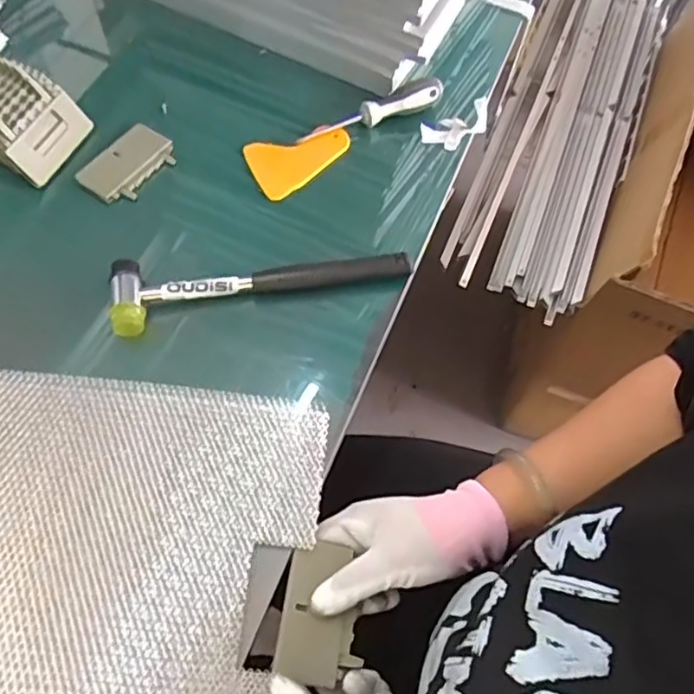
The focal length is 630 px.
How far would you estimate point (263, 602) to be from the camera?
40.8 centimetres

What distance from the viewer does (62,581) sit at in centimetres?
39.9

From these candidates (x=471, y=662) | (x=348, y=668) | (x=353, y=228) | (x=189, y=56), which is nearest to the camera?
(x=471, y=662)

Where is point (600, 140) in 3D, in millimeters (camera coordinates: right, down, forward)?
(355, -289, 883)

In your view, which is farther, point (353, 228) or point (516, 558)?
point (353, 228)

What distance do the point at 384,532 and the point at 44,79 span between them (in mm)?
495

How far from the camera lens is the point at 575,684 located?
265mm

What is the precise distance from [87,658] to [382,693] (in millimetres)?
192

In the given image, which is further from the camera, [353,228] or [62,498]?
[353,228]

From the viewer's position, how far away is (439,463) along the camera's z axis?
25.86 inches

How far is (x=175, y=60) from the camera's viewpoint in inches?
28.89

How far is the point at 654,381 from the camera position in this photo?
447 mm

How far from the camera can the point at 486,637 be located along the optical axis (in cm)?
29.7

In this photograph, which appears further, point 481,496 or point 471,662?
point 481,496

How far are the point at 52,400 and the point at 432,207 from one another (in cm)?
58.2

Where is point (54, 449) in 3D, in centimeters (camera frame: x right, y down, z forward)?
(-20.1, 7.1, 43.4)

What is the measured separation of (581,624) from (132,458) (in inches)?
12.05

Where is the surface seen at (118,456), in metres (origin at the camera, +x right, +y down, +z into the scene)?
(-0.159, 0.076, 0.439)

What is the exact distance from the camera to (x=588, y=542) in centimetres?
28.1

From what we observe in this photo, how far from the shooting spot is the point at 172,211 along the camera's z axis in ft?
3.051

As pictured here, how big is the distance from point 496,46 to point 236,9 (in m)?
0.416

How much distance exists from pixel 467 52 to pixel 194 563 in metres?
0.670

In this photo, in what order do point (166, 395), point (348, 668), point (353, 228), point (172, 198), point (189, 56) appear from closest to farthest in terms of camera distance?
point (348, 668)
point (166, 395)
point (189, 56)
point (353, 228)
point (172, 198)
